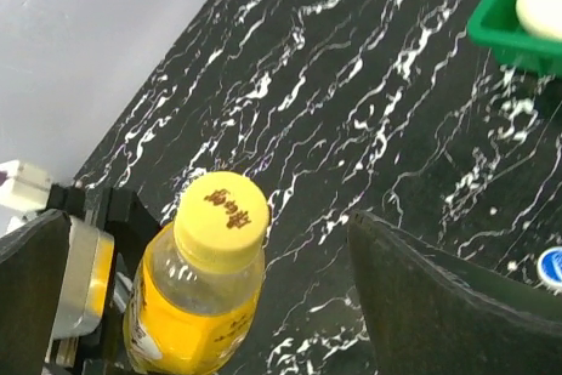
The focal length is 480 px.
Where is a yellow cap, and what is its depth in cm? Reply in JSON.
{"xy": [223, 215], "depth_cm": 15.5}
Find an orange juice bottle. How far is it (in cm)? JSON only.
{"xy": [202, 270], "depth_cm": 16.4}
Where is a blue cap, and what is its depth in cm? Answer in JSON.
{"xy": [560, 266], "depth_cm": 34.8}
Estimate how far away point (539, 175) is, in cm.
39.6
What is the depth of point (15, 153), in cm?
79.1
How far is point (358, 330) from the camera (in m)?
0.43
